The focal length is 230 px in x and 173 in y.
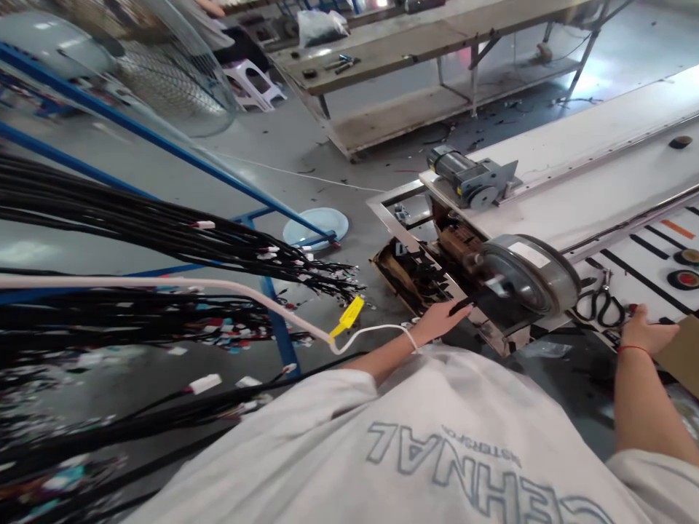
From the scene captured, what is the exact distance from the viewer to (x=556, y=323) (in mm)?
393

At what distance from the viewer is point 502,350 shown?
1.360ft

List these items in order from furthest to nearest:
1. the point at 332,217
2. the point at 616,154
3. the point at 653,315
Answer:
the point at 332,217
the point at 616,154
the point at 653,315

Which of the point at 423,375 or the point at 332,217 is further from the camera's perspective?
the point at 332,217

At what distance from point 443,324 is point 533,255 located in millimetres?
232

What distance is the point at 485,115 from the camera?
5.756 ft

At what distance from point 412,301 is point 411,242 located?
47.4 centimetres

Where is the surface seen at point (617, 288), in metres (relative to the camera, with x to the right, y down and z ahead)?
(0.571, 0.084, 0.336)

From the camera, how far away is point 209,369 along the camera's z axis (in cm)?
203.1

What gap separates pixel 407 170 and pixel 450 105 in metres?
0.83

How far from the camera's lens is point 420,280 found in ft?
3.53

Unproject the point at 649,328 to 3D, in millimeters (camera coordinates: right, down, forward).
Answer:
(539, 172, 260)

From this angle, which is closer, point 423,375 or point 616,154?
point 423,375

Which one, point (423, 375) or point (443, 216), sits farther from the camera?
point (443, 216)

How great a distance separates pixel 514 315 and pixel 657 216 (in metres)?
0.69

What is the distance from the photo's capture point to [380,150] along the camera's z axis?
80.09 inches

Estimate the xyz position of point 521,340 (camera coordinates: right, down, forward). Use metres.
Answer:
(0.351, 0.227, 0.404)

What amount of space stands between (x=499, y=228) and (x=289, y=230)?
1.82 m

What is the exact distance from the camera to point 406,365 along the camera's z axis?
415 millimetres

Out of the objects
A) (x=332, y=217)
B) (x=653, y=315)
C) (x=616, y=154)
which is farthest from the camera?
(x=332, y=217)

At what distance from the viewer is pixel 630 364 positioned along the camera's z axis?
0.796 ft

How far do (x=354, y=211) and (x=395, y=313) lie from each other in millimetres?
1081

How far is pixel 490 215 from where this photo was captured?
1.793 ft
